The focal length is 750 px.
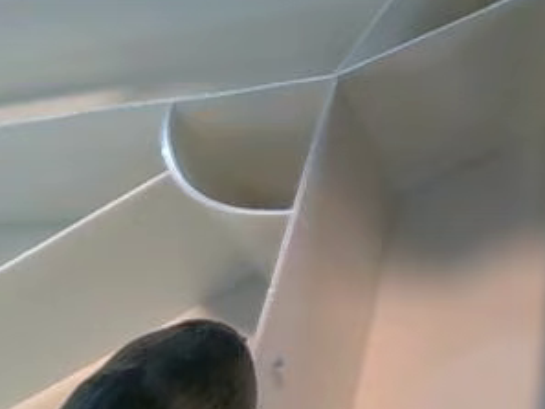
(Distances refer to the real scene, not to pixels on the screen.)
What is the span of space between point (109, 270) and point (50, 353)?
0.089 feet

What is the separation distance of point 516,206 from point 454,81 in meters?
0.027

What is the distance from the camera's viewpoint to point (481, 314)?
132 millimetres

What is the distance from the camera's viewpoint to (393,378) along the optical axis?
0.134 m

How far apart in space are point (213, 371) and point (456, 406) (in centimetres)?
5.1

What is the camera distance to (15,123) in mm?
195

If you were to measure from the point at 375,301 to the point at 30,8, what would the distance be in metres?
0.151

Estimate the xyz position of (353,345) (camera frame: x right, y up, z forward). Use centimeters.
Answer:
(1.5, -2.6, 13.7)

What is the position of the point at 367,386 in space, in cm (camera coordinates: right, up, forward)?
(1.8, -3.4, 13.5)

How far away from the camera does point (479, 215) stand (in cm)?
14.6

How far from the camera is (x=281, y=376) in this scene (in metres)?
0.117

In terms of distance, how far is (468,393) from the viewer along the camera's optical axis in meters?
0.122

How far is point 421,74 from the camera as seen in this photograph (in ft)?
0.476

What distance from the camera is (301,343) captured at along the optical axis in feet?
0.409

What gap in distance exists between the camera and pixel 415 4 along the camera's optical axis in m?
0.165

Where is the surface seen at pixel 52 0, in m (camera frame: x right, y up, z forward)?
(-0.062, 0.058, 0.234)

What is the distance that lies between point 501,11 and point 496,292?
0.052 metres

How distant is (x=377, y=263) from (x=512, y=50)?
0.159 feet
